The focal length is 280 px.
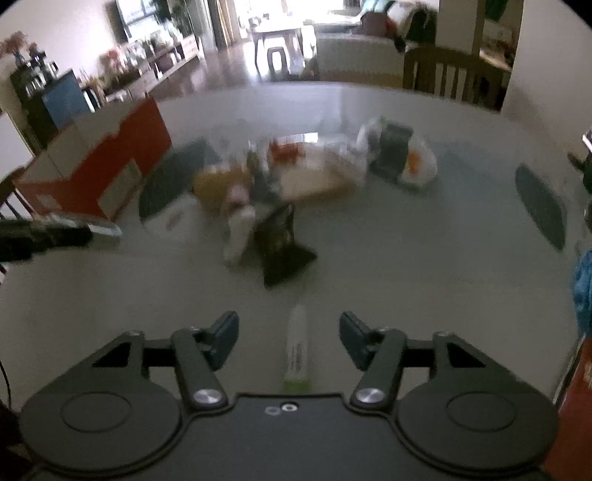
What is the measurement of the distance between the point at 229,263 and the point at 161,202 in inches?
6.38

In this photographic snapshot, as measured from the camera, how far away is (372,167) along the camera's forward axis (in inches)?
13.85

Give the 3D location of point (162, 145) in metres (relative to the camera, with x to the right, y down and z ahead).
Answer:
(-0.224, -0.189, 0.418)

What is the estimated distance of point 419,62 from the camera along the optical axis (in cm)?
76.5

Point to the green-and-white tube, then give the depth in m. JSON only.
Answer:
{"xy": [297, 353], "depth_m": 0.227}

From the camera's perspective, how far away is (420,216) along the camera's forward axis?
301 mm

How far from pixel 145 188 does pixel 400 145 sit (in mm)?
376

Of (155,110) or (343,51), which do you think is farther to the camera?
(343,51)

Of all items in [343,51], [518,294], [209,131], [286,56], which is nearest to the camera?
[518,294]

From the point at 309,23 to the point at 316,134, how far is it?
12.423 ft

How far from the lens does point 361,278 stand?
264 millimetres

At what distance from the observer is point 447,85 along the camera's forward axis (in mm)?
1490

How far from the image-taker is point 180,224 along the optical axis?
1.082ft

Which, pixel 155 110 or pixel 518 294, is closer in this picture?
pixel 518 294

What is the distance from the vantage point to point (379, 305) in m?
0.246

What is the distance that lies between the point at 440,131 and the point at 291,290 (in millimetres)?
391

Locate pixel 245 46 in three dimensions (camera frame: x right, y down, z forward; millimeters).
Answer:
(-730, -3348, 3498)

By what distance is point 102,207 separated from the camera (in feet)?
1.055
